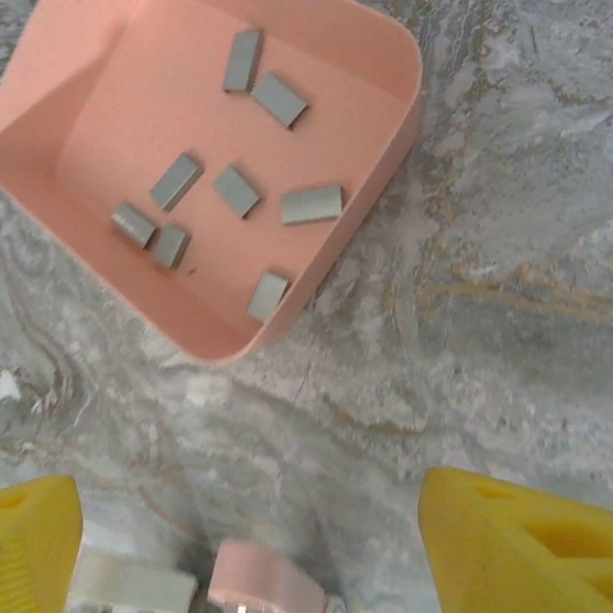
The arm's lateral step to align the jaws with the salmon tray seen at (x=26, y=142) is 4 in to the left.
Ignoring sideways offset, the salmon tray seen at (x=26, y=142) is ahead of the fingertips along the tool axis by 8 in.
